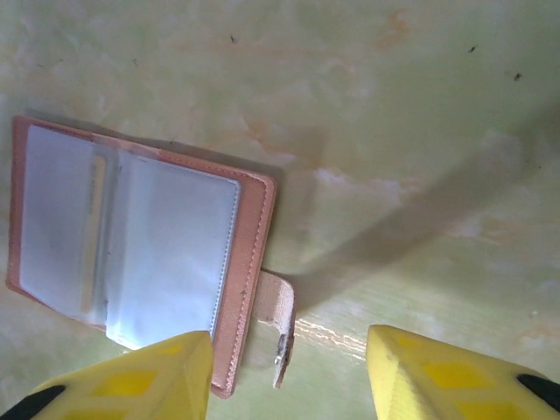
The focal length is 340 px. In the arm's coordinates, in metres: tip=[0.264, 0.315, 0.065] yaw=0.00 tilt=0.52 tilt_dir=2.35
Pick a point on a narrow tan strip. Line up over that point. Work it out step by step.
Narrow tan strip: pixel (92, 232)
Where the gripper would land: (334, 290)
Error right in the image ≈ -0.132 m
Error up in the image ≈ 0.021 m
Image right, in the arm's axes = (cos(yaw), sin(yaw)) = (cos(0.00), sin(0.00)) = (1.000, 0.000)
Image up, in the arm's axes = (-sin(yaw), cos(yaw)) = (0.000, 1.000)
Move = error right × image right + error up × image up = -0.132 × (1.000, 0.000) + 0.021 × (0.000, 1.000) = (-0.132, 0.021) m
Target = tip + move = (0.264, 0.315) + (-0.132, 0.021) = (0.132, 0.336) m
Length of the move = √((-0.132)² + 0.021²) = 0.134 m
Lined up before moving (within 0.02 m)? 0.134 ≥ 0.02, so no
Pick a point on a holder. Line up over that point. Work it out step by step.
Holder: pixel (175, 245)
Where the gripper would land: (334, 290)
Error right in the image ≈ -0.074 m
Error up in the image ≈ 0.017 m
Image right, in the arm's axes = (cos(yaw), sin(yaw)) = (cos(0.00), sin(0.00)) = (1.000, 0.000)
Image up, in the arm's axes = (-sin(yaw), cos(yaw)) = (0.000, 1.000)
Move = error right × image right + error up × image up = -0.074 × (1.000, 0.000) + 0.017 × (0.000, 1.000) = (-0.074, 0.017) m
Target = tip + move = (0.264, 0.315) + (-0.074, 0.017) = (0.190, 0.332) m
Length of the move = √((-0.074)² + 0.017²) = 0.076 m
Lined up before moving (within 0.02 m)? 0.076 ≥ 0.02, so no
